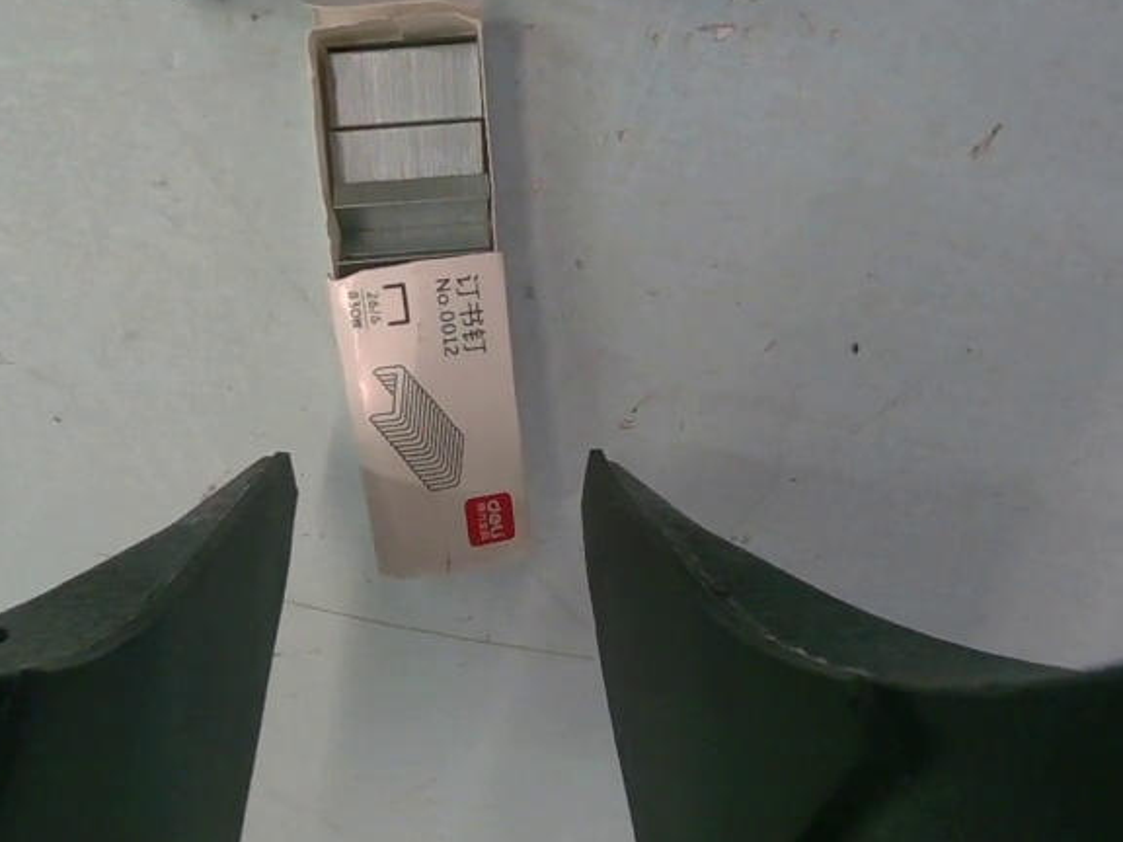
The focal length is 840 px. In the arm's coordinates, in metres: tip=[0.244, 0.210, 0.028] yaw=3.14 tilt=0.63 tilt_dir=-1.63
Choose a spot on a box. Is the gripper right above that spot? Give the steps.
Box: at (416, 283)
Spot straight below the gripper: (434, 475)
Offset right in the image ≈ -0.003 m
Offset up in the image ≈ 0.034 m
Image right, in the arm's axes = (cos(yaw), sin(yaw)) = (cos(3.14), sin(3.14)) = (-1.000, 0.002)
Image up, in the arm's axes = (-sin(yaw), cos(yaw)) = (-0.002, -1.000)
Move = offset right × image right + offset up × image up = -0.003 × (-1.000, 0.002) + 0.034 × (-0.002, -1.000) = (0.003, -0.034) m
Target = tip + move = (0.244, 0.210) + (0.003, -0.034) = (0.247, 0.176) m
Distance to move = √(0.003² + (-0.034)²) = 0.034 m
Lined up (within 0.02 m)? 0.034 ≥ 0.02, so no
